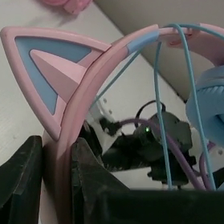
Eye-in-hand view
lens-to-pink headband at (86, 84) distance (centimetres)	14.0
pixel (149, 72) depth (centimetres)	88.2
lens-to-pixel (18, 91) distance (centimetres)	58.4
deeper of pixel (96, 84) and pixel (181, 67)	pixel (181, 67)
depth of pixel (118, 148) (centimetres)	46.6
real distance pixel (83, 104) to pixel (141, 68) (centimetres)	74.3
pixel (83, 104) depth from viewpoint (centimetres)	13.7
